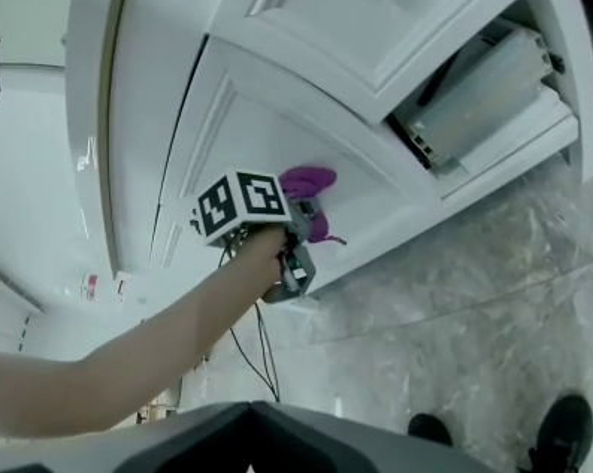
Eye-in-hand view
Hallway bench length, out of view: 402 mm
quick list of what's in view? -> Arm, hand-held gripper with marker cube, purple item, white cabinets, cables, floor, dark shoes
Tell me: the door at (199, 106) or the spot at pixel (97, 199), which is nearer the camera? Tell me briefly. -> The door at (199, 106), I think.
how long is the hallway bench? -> The hallway bench is 402 mm long.
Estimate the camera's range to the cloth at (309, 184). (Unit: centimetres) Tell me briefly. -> Roughly 35.6 cm from the viewpoint.
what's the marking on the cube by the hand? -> It has black and white square fiducial-style markers on its faces.
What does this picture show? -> A person's arm holds a gripper device with a purple item at it, in front of white cabinets on a grey floor.
